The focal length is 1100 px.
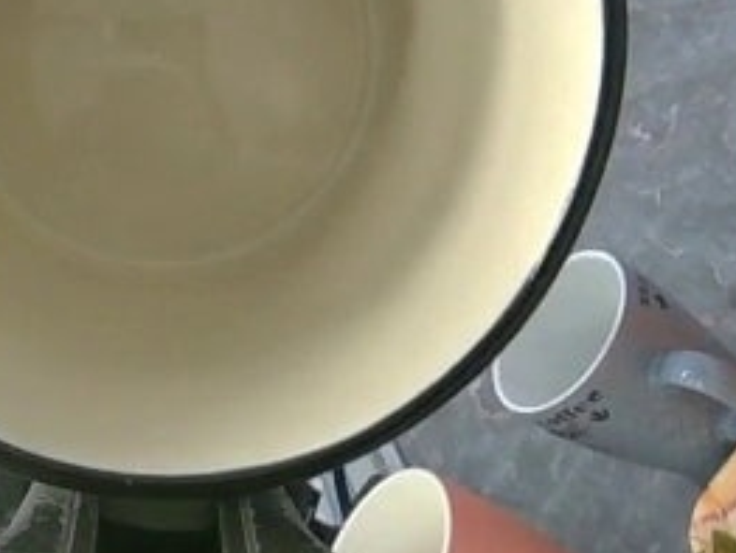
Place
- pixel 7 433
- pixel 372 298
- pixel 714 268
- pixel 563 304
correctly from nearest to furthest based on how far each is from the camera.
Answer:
1. pixel 7 433
2. pixel 372 298
3. pixel 563 304
4. pixel 714 268

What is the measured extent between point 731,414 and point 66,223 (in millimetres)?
331

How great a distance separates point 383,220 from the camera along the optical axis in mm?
137

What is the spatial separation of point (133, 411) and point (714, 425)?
34.3 cm

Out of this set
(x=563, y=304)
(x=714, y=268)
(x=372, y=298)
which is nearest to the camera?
(x=372, y=298)

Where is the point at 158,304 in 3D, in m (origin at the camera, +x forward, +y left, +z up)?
(0.136, 0.026, -0.004)

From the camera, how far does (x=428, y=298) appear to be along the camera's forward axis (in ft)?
0.402

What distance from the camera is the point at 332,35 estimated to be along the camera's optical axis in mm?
141

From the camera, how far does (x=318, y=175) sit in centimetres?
14.3

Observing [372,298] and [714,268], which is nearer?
[372,298]

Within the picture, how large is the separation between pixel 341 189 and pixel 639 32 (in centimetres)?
58.0

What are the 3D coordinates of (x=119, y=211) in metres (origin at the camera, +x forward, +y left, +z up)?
(0.138, 0.032, 0.008)

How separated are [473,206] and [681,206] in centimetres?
45.8

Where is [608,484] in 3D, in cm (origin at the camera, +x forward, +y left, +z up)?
(50.3, -10.4, -9.2)

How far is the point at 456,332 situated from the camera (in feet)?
0.381

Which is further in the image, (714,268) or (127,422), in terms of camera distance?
(714,268)

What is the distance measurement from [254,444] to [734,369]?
0.301 m

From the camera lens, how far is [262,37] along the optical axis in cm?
13.9

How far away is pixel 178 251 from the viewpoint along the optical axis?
0.458ft

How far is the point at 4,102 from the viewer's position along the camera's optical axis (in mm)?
132

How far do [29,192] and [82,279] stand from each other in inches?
0.52

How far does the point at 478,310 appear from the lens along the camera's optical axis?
0.116 meters

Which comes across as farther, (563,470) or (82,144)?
(563,470)
